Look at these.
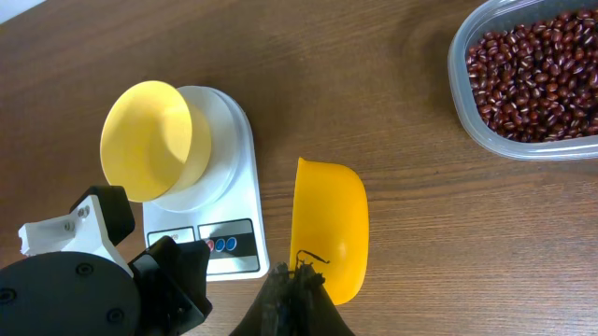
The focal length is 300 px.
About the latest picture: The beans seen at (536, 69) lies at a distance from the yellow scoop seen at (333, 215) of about 8.4 inches.
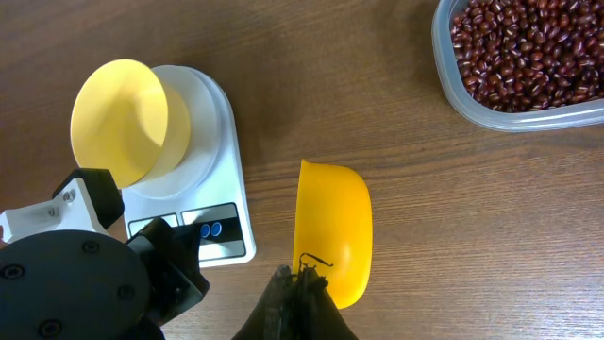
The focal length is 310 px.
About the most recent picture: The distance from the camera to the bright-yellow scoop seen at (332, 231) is 4.6 inches.
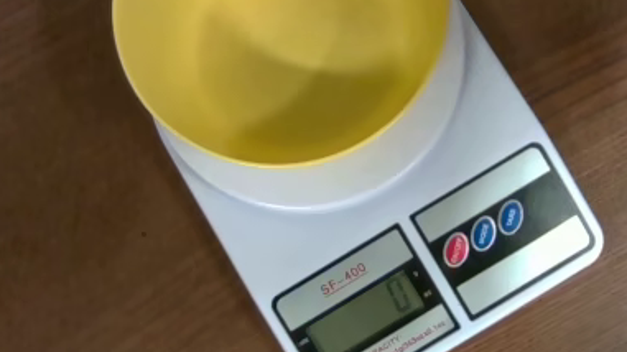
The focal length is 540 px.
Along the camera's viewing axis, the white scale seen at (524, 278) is 9.2 inches out.
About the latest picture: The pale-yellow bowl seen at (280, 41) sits 9.4 inches from the camera.
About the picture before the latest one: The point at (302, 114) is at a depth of 12.3 inches.
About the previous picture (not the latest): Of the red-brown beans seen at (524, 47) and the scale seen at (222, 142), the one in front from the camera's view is the red-brown beans.
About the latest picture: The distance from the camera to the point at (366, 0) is 9.3 inches.
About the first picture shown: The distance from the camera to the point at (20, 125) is 20.1 inches.
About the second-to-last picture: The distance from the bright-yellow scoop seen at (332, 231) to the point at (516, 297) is 8.7 inches.
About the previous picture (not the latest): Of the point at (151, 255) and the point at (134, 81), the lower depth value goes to the point at (151, 255).
